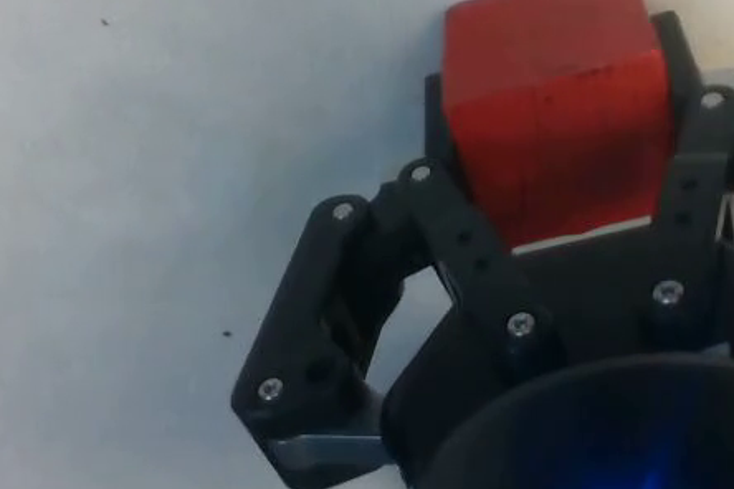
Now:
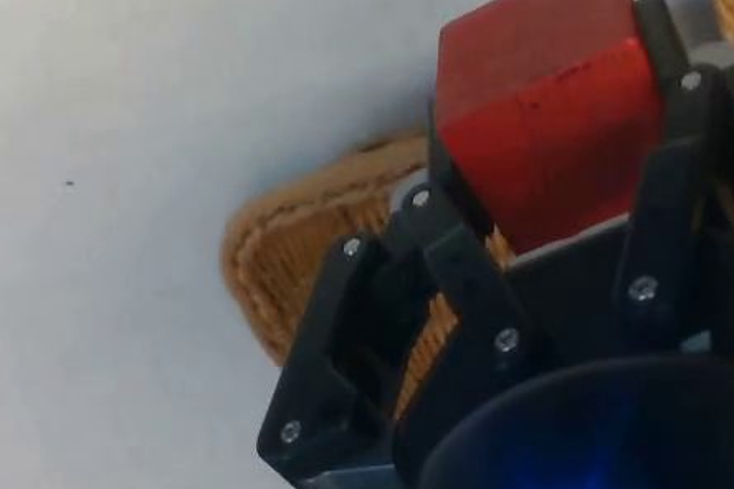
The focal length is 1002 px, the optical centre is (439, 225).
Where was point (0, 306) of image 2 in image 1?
[81, 453]
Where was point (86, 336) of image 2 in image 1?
out of view
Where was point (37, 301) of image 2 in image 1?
[131, 453]
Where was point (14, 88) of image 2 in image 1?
[198, 219]
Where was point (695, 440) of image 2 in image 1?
on the gripper
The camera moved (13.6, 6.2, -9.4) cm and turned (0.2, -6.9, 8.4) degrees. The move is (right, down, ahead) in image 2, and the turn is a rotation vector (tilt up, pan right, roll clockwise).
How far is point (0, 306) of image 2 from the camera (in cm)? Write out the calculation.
Same point in image 1: (81, 453)
Lens distortion: small
With the camera's turn undone = (81, 453) rotated by (-0.2, 6.9, -8.4) degrees = (247, 489)
Disparity in x = 247 − 0 = 247 px
Pixels from centre = 247 − 439 = -192 px
Depth = (focal length × move right − pixels from centre × move ahead) / disparity = (1002 × 13.6 − (-192) × (-9.4)) / 247 = (13627.2 − 1804.8) / 247 = 11822.4 / 247 = 47.9 cm
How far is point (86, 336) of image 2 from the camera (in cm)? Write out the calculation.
Same point in image 1: out of view, so can't triangulate
Depth ≈ 49.4 cm
